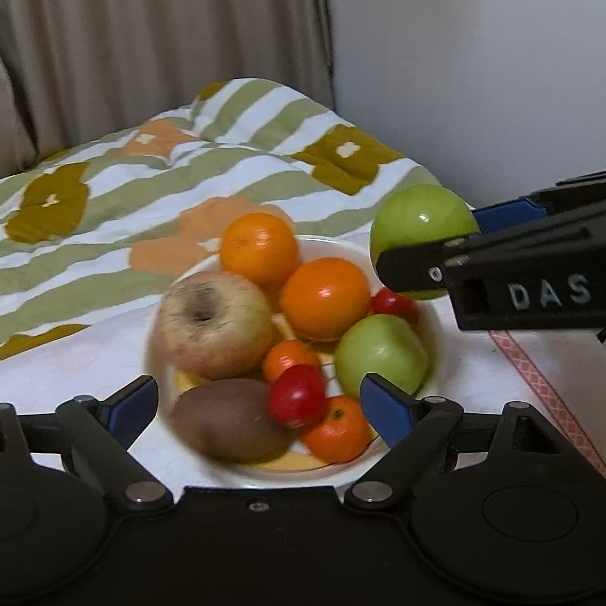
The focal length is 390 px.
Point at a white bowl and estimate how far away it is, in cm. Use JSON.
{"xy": [312, 246], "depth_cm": 30.2}
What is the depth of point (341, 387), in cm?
22.1
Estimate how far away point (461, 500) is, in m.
0.054
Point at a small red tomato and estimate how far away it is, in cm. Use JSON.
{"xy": [297, 392], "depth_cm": 18.9}
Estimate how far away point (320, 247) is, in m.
0.300
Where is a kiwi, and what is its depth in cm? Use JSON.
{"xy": [223, 418], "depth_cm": 19.9}
